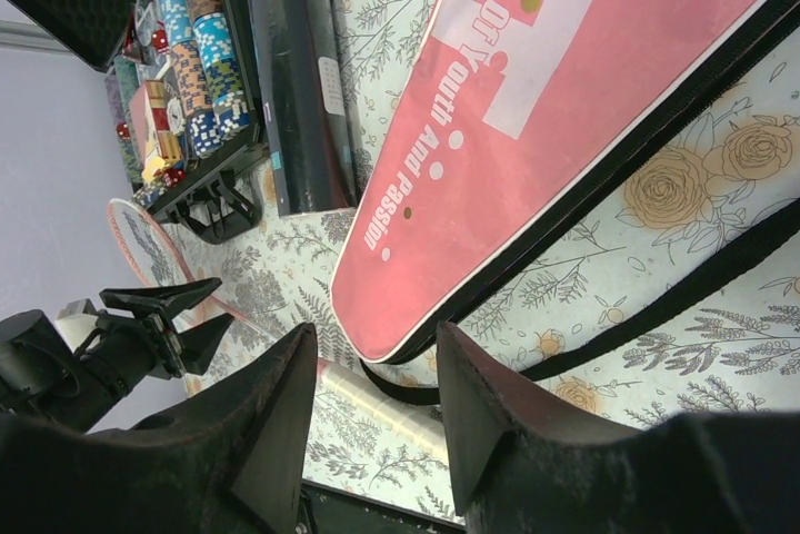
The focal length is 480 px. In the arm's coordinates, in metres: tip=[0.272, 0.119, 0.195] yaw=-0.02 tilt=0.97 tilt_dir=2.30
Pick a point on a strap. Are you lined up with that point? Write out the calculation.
Strap: at (745, 253)
Where the gripper would land if lowered straight down: (608, 251)
Gap right in the picture ≈ 0.064 m
Gap up in the picture ≈ 0.007 m
Picture right, in the arm's axes = (cos(yaw), sin(yaw)) = (cos(-0.02), sin(-0.02)) = (1.000, -0.020)
Picture up, in the arm's axes = (-sin(yaw), cos(yaw)) = (0.020, 1.000)
Move = gap right · picture right + gap up · picture up = 0.064 · (1.000, -0.020) + 0.007 · (0.020, 1.000) = (0.064, 0.006) m
New position = tip + move = (0.272, 0.119) + (0.064, 0.006) = (0.336, 0.125) m
Distance to move = √(0.064² + 0.006²) = 0.064 m
Lined up (within 0.02 m)? 0.064 ≥ 0.02, so no
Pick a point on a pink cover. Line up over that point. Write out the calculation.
Pink cover: at (535, 80)
Where the gripper would land if lowered straight down: (608, 251)
Gap right in the picture ≈ -0.035 m
Gap up in the picture ≈ 0.094 m
Picture right, in the arm's axes = (cos(yaw), sin(yaw)) = (cos(-0.02), sin(-0.02)) = (1.000, -0.020)
Picture up, in the arm's axes = (-sin(yaw), cos(yaw)) = (0.020, 1.000)
Move = gap right · picture right + gap up · picture up = -0.035 · (1.000, -0.020) + 0.094 · (0.020, 1.000) = (-0.033, 0.095) m
New position = tip + move = (0.272, 0.119) + (-0.033, 0.095) = (0.239, 0.214) m
Distance to move = √((-0.033)² + 0.095²) = 0.101 m
Lined up to begin with (within 0.02 m)? 0.101 ≥ 0.02, so no
